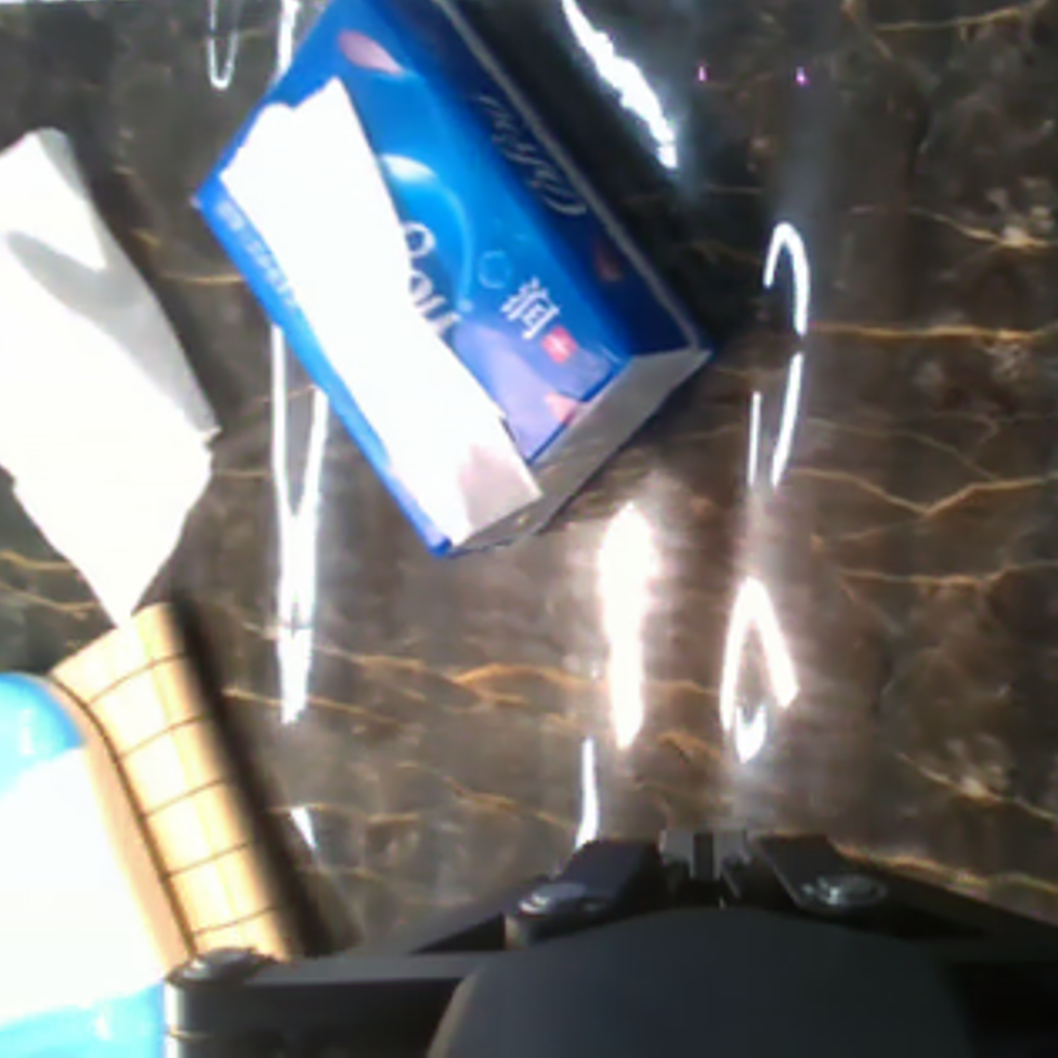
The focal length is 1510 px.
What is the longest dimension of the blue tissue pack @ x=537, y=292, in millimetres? 144 millimetres
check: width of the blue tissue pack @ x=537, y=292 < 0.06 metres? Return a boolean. false
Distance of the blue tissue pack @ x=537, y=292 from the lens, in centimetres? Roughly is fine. 40 centimetres
